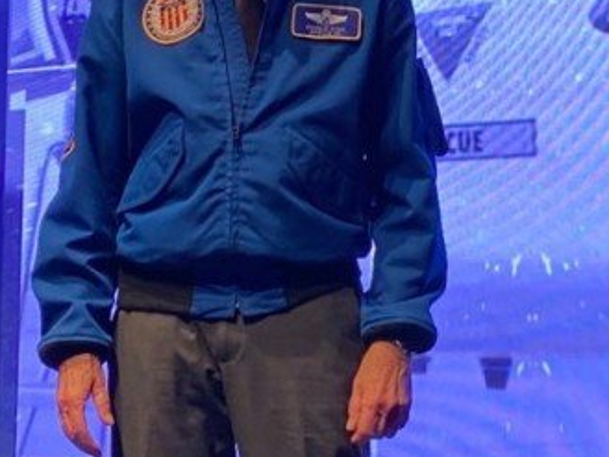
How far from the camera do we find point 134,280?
5.74 ft

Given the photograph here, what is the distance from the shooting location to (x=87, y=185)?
1.79m

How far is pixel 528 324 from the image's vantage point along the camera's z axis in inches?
121

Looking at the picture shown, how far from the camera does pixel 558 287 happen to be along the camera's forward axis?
9.99ft

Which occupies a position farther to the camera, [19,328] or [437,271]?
[19,328]

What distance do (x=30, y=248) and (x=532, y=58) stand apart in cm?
139

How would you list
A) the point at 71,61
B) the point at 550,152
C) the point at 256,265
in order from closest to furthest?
the point at 256,265 < the point at 550,152 < the point at 71,61

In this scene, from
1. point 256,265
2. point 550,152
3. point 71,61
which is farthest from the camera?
point 71,61

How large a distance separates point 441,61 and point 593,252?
526mm

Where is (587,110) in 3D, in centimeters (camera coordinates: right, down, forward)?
(58, -24, 301)

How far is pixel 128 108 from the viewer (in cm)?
182

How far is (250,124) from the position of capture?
1728 millimetres

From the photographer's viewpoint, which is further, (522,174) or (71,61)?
(71,61)

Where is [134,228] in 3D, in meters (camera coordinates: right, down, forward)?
(-0.20, 0.00, 1.75)

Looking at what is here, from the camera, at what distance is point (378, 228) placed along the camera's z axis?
1.77 metres

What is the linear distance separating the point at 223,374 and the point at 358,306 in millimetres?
178

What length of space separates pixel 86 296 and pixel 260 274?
0.21 m

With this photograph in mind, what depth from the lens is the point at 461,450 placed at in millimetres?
3128

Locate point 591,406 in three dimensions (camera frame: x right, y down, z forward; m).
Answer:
(0.59, 0.36, 3.02)

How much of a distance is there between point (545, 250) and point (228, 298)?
4.87 ft

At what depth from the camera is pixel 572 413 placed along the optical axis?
3032mm

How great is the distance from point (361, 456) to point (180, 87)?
0.48m

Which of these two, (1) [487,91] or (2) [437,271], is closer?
(2) [437,271]
